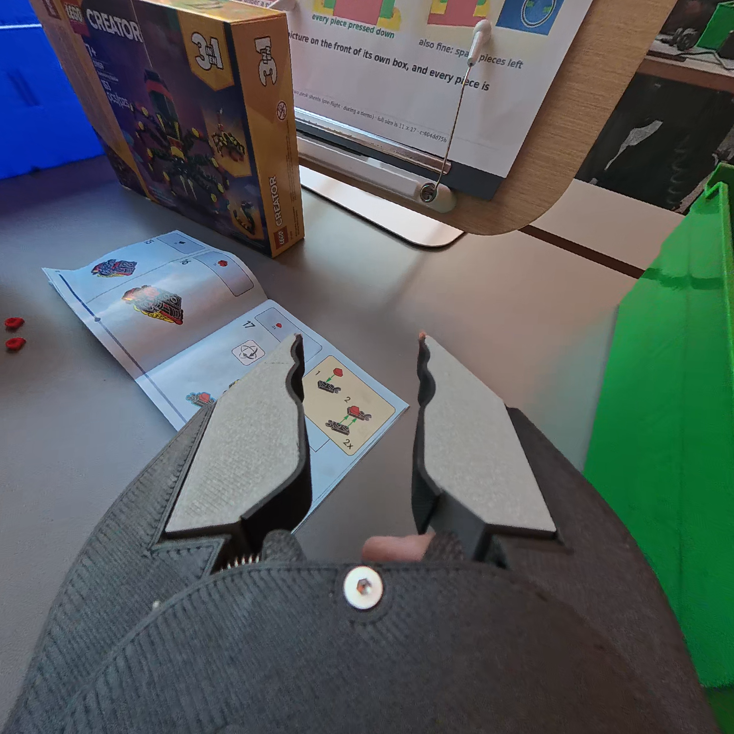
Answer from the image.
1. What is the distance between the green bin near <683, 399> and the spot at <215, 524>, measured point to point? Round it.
Estimated: 0.16 m.
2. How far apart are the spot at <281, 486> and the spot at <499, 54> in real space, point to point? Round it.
Roughly 0.27 m.
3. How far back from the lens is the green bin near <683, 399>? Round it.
The camera is 0.12 m from the green bin near <683, 399>.
